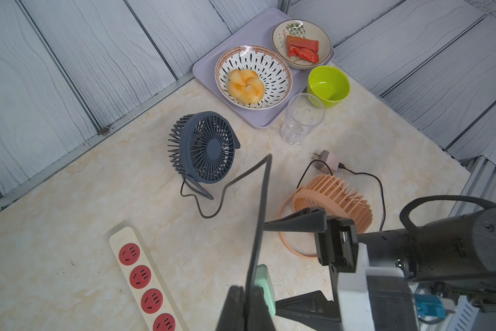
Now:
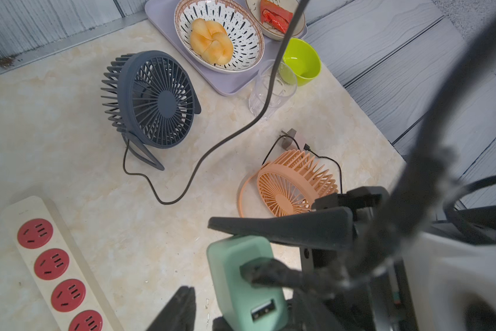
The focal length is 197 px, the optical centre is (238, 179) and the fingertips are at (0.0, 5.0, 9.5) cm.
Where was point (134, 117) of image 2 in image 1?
[191, 164]
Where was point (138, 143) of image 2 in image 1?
[193, 182]
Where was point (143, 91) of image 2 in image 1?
[197, 139]
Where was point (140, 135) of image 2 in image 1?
[196, 176]
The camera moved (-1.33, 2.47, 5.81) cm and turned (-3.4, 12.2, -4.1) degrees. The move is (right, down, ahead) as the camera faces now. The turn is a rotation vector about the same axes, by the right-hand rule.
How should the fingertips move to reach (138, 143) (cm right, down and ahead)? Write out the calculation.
In image 1: (193, 182)
Lens distortion: small, but non-square pixels can throw off triangulation
Estimated depth ≈ 28.8 cm
Right of the camera ≈ -14.7 cm
Down from the camera ≈ -4.8 cm
From the fingertips = (right, down, depth) - fingertips = (-14.7, -4.8, 28.8) - (0.0, 5.0, 9.5) = (-14.7, -9.8, 19.3) cm
Between the fingers? no
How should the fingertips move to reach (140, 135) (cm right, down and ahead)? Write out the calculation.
In image 1: (196, 176)
Lens distortion: small, but non-square pixels can throw off triangulation
Estimated depth ≈ 27.7 cm
Right of the camera ≈ -13.8 cm
Down from the camera ≈ -5.7 cm
From the fingertips = (right, down, depth) - fingertips = (-13.8, -5.7, 27.7) - (0.0, 5.0, 9.5) = (-13.8, -10.7, 18.2) cm
Between the fingers? no
